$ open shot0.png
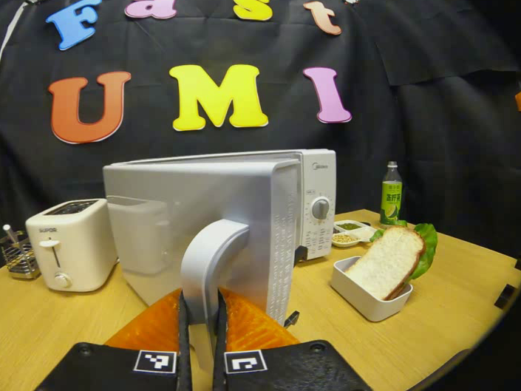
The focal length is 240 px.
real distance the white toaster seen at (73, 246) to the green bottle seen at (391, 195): 732 mm
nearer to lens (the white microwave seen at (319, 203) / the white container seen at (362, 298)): the white container
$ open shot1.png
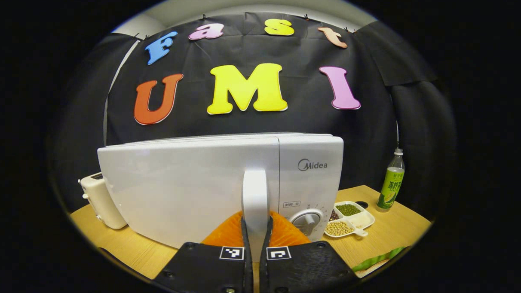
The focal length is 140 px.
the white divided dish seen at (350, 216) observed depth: 251 mm
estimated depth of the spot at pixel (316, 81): 545 mm
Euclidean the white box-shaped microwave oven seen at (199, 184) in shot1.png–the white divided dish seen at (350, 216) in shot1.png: 356 mm
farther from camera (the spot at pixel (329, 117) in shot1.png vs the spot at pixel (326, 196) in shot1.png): the spot at pixel (329, 117) in shot1.png
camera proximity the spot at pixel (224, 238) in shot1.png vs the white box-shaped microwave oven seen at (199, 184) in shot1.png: the spot at pixel (224, 238) in shot1.png
